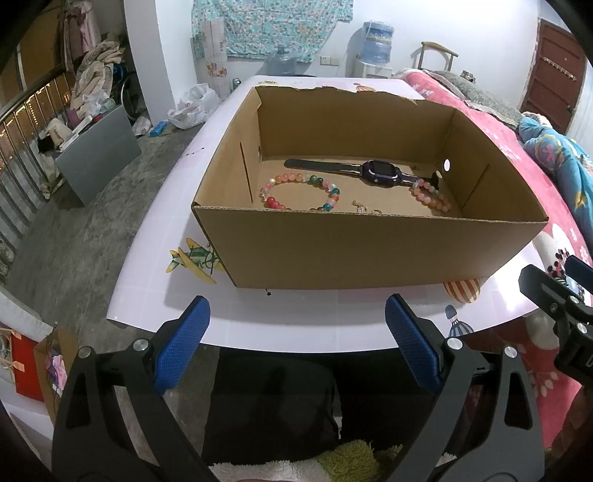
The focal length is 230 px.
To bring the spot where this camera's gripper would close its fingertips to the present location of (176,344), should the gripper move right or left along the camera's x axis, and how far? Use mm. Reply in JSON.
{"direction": "left", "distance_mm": 47}

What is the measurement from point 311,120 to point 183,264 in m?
0.238

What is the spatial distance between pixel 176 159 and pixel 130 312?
1.198 meters

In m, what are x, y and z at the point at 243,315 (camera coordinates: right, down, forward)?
(-0.048, 0.071, 0.191)

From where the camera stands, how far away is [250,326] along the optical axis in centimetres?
18.5

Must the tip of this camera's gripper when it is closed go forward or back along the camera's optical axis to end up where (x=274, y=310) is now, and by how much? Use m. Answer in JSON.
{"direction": "forward", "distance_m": 0.064}

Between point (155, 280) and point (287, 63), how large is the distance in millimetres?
1928

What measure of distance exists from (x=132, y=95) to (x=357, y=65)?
193.4cm

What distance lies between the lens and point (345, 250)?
0.146 m

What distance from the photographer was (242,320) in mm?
188

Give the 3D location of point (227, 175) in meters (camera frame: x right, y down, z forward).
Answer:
(-0.054, -0.047, 0.166)

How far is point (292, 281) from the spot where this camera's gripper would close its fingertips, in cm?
5.8

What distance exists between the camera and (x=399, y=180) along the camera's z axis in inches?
10.99

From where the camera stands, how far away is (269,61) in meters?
1.469

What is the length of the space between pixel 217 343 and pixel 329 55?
2142 mm

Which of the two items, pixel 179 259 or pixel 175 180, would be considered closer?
pixel 179 259

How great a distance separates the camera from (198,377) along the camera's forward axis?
0.553 metres

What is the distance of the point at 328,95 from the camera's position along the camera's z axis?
247mm

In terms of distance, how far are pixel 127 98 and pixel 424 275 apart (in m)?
2.189

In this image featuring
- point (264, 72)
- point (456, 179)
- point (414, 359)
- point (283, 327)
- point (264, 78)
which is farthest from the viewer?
point (264, 72)

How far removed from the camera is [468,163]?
9.19 inches

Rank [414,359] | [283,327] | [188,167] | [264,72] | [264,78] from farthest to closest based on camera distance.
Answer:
[264,72] → [264,78] → [188,167] → [283,327] → [414,359]

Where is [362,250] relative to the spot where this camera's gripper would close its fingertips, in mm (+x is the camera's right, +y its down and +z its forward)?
(43, -26, 14)

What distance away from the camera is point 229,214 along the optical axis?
0.120m

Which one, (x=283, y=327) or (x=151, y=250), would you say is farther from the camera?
(x=151, y=250)

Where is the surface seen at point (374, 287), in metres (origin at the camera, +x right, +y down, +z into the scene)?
(0.072, 0.047, 0.200)

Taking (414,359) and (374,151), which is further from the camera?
(374,151)
